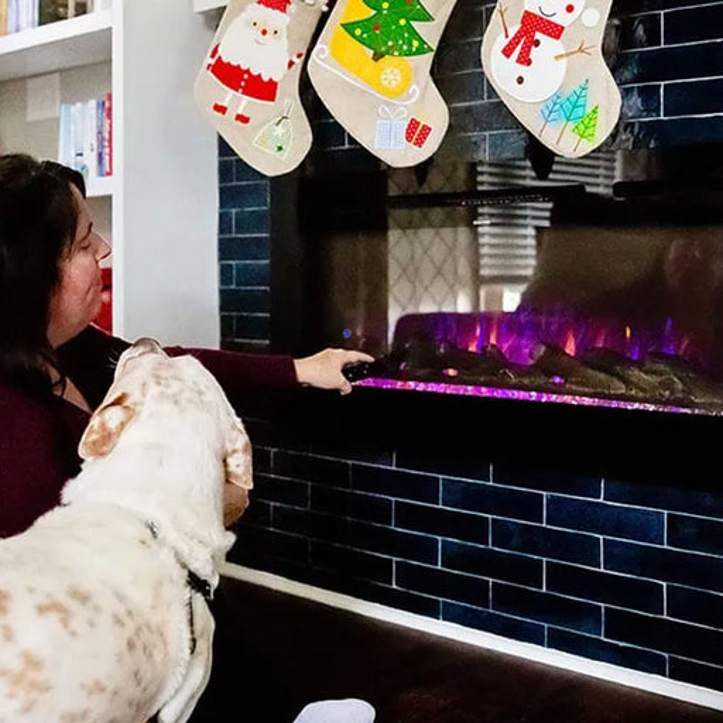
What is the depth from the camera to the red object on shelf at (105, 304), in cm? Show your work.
Edge pixels: (104, 267), (104, 331)
Real size across the view ≈ 17.2 cm
Size in pixels = 331 − 267 = 64 px
Focal length ≈ 1120 px
Distance from the camera = focal length × real size ÷ size in pixels = 1120 × 17.2 ÷ 64 = 301.0 cm
